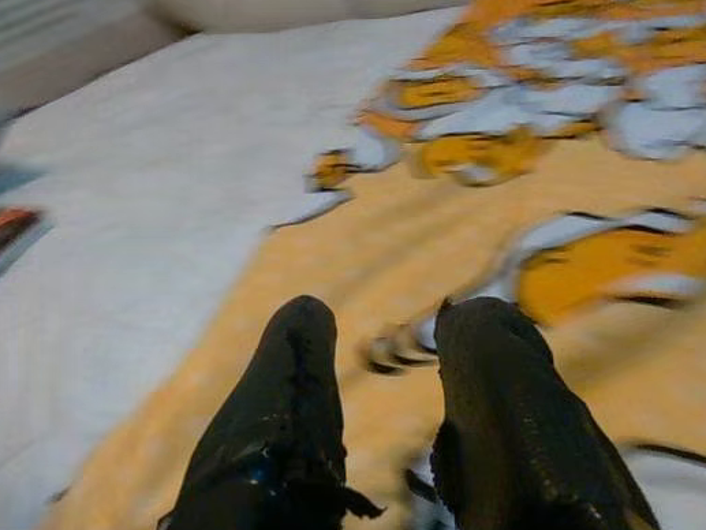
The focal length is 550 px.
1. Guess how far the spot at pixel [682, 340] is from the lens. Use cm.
26.2
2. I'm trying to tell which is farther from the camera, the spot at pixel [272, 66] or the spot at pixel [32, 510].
spot at pixel [272, 66]
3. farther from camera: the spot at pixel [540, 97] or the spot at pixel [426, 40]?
spot at pixel [426, 40]
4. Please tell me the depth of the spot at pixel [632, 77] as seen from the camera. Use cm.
61.7
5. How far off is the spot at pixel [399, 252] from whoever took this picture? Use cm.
40.8
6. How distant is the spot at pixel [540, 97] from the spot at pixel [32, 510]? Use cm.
58.9
